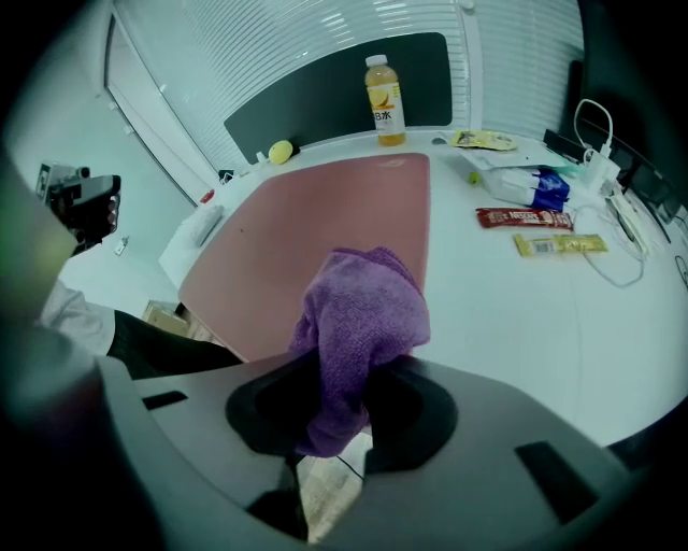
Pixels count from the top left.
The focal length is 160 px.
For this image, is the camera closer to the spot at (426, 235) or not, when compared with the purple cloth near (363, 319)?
No
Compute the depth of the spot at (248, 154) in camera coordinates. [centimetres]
55.6 cm
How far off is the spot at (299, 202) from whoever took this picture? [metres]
0.265 m
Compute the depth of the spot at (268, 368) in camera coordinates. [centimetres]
6.6 cm
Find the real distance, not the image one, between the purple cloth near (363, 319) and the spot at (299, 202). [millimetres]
250 mm
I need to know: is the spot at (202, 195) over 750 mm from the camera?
Yes
